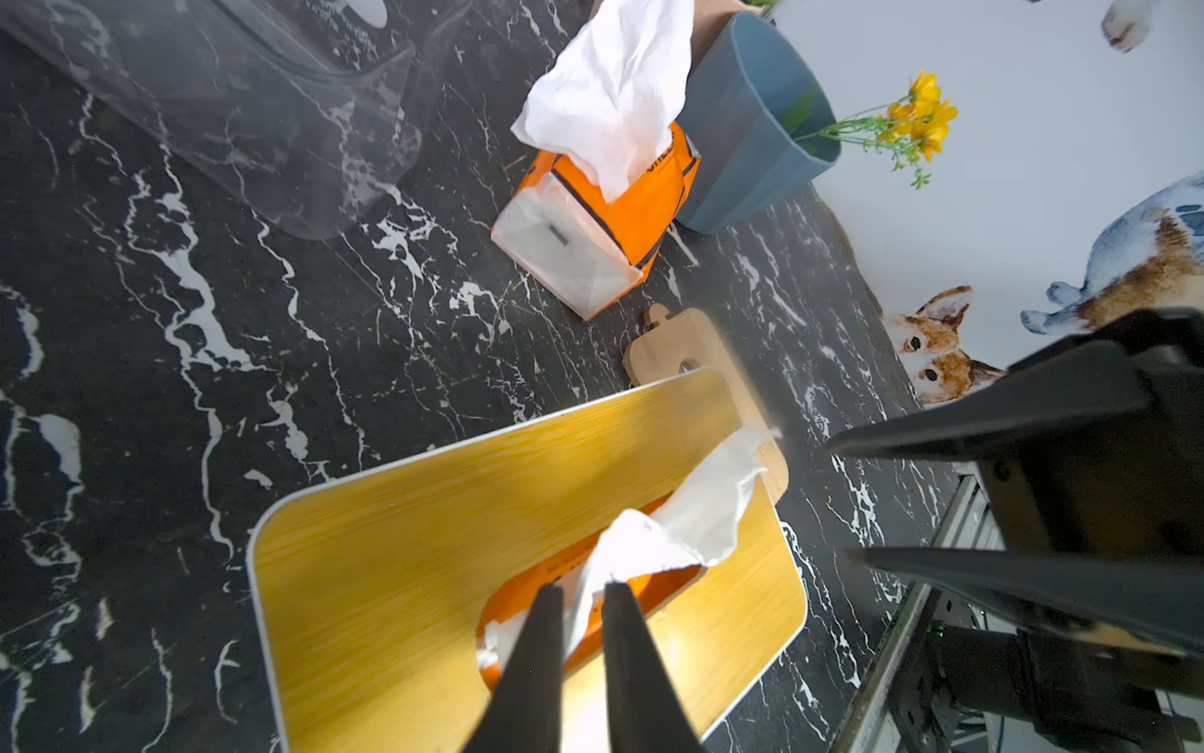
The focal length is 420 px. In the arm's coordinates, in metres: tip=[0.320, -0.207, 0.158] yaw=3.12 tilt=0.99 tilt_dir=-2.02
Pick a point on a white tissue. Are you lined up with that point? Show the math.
White tissue: at (604, 105)
Where the gripper would land if it went straight down: (589, 606)
Gap right in the image: about 0.049 m
Gap up in the image: about 0.254 m
Image right, in the arm's axes = (cos(yaw), sin(yaw)) = (cos(3.12), sin(3.12)) = (-1.000, 0.022)
Image up, in the arm's axes = (-sin(yaw), cos(yaw)) = (-0.022, -1.000)
Move = gap right * image right + gap up * image up = 0.049 * (-1.000, 0.022) + 0.254 * (-0.022, -1.000) = (-0.055, -0.253) m
New position = tip + move = (0.320, -0.207) + (-0.055, -0.253) = (0.265, -0.460) m
Length of the move = sqrt((-0.055)^2 + (-0.253)^2) = 0.259 m
Lined up (within 0.02 m)? 0.259 >= 0.02, so no
